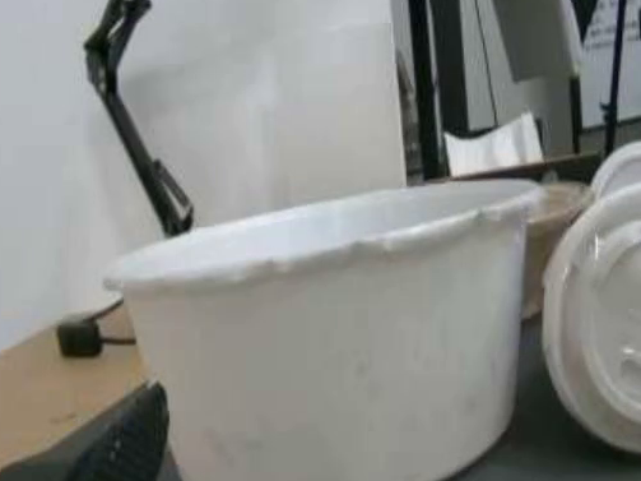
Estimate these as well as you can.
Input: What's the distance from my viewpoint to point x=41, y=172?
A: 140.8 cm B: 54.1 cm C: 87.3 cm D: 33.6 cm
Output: C
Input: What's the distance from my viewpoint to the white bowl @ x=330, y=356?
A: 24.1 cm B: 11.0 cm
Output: A
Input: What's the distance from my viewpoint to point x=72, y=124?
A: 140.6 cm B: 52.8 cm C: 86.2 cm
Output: C
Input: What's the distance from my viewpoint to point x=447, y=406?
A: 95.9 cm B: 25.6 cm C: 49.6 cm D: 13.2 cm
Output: B
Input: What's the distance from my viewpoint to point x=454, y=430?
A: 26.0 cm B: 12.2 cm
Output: A
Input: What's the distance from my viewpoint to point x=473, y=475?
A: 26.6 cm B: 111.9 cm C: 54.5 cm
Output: A
